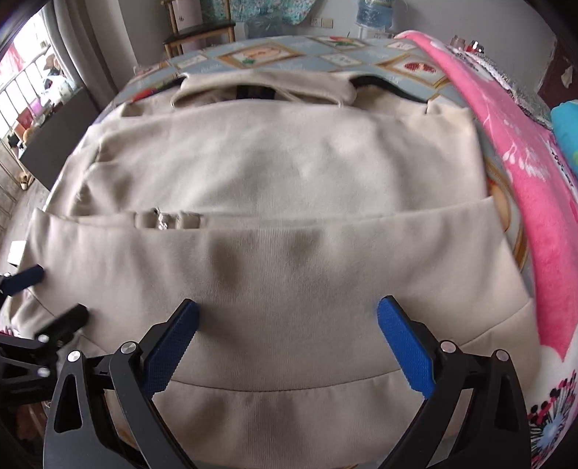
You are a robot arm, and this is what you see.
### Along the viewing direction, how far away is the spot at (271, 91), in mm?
Approximately 209 millimetres.

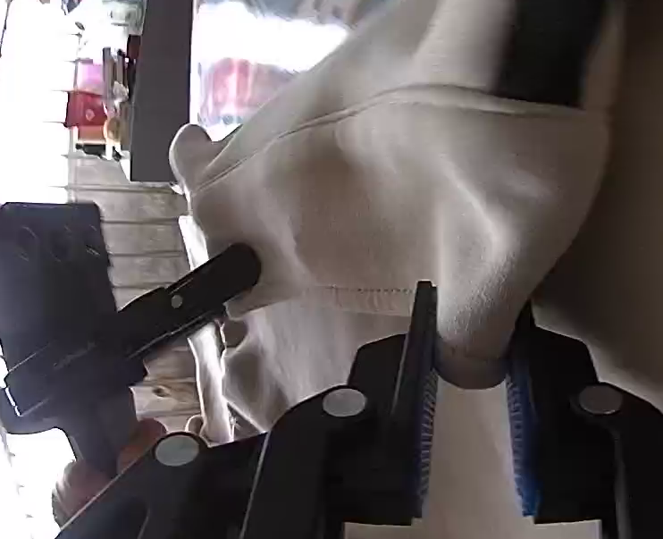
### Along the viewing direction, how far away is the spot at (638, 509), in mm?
Approximately 56 millimetres.

